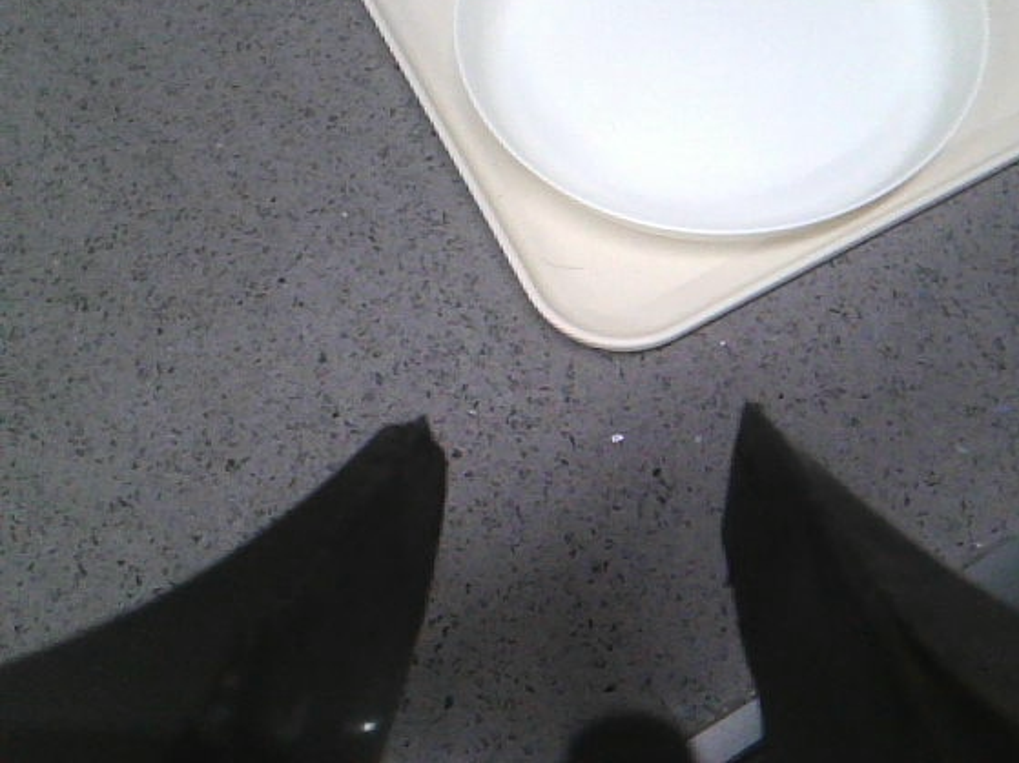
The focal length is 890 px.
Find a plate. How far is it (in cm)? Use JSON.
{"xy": [719, 62], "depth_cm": 32.7}
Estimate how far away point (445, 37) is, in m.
0.340
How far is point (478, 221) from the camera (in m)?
0.306
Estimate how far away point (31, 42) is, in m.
0.352
